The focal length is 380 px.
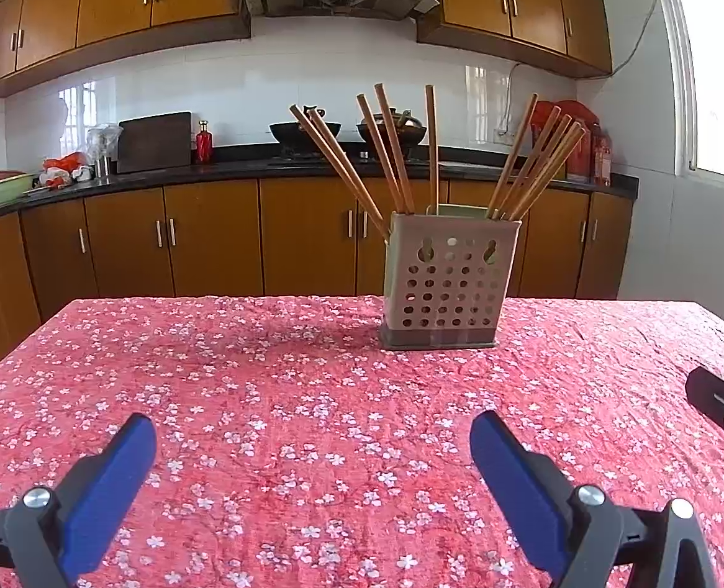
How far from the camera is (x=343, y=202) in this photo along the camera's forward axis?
148.3cm

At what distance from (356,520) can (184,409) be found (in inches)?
6.89

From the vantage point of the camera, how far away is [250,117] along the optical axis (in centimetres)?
180.5

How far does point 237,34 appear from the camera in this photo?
1.55m

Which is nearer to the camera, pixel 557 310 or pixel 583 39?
pixel 557 310

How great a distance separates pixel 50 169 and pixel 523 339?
2.28 metres

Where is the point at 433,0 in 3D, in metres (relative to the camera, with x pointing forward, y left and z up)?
(1.408, -0.392, 1.396)

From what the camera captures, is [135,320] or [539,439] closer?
[539,439]

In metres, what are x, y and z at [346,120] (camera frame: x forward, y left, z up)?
(1.900, 0.064, 0.928)

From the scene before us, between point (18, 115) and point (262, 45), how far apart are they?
5.356 feet

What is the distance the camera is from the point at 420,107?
194.0 centimetres

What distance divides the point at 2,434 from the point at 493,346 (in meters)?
0.52

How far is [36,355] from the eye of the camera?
325 mm

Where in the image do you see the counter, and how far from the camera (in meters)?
(316, 465), 0.247 meters

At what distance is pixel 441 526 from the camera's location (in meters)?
0.20

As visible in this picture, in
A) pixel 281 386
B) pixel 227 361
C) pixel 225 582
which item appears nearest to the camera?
pixel 225 582

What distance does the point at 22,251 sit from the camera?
1244 mm

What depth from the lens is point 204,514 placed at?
192 mm
